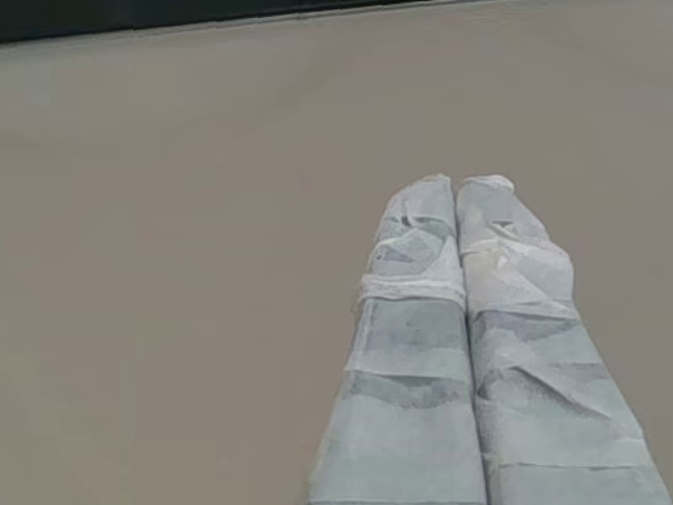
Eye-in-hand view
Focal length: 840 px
- What's the depth to pixel x=47, y=271 (cm)? Reply in plain English.
- I'd estimate 31.4 cm.
- nearer the camera? pixel x=438, y=109 or pixel x=229, y=0
Reply in plain English.
- Looks like pixel x=438, y=109.
- Are the camera and pixel x=289, y=196 separated by more than 80 cm?
- no
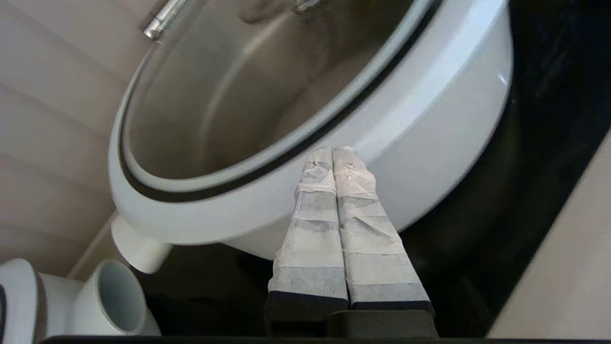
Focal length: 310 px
- What's the depth to pixel x=195, y=322 (cm)? Reply in plain English.
- I'd estimate 29.3 cm.
- nearer the camera? pixel x=246, y=14 or pixel x=561, y=225
Reply in plain English.
- Looks like pixel x=561, y=225.
- Are the camera and pixel x=259, y=15 separated by more than 30 cm?
- yes
